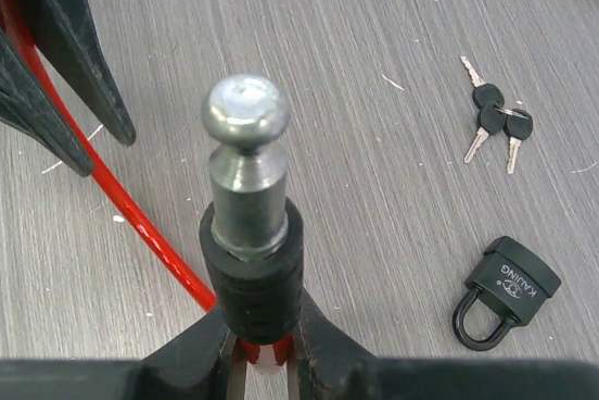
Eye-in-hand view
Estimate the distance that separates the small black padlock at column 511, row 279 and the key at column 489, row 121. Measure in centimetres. 14.8 centimetres
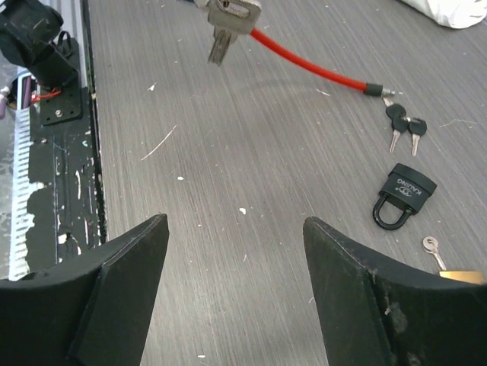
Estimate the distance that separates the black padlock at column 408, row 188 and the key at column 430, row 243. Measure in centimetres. 7.4 centimetres
